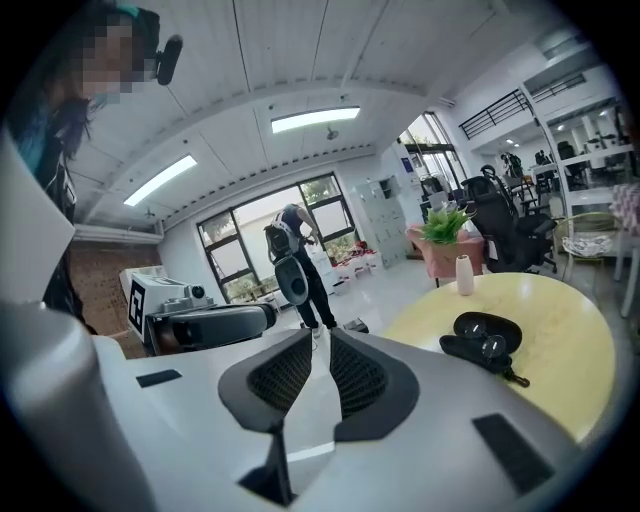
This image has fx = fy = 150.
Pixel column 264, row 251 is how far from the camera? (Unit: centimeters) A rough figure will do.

The camera is 328 centimeters from pixel column 264, row 251.

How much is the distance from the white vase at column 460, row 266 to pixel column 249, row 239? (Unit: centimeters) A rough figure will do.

Estimated: 352 centimeters.

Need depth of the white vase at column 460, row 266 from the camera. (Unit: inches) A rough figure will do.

Close to 15 inches.

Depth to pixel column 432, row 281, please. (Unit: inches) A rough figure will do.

The depth is 73 inches.

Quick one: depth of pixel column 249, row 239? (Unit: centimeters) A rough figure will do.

About 321 centimeters from the camera.

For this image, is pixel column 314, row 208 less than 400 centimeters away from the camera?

Yes.

